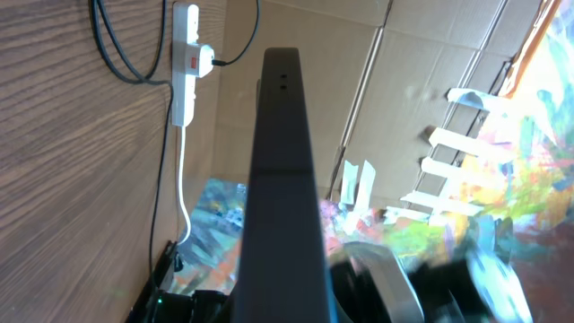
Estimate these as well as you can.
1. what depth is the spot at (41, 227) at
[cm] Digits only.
25.2
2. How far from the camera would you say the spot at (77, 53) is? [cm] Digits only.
25.6
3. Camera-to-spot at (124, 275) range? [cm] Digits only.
44.7
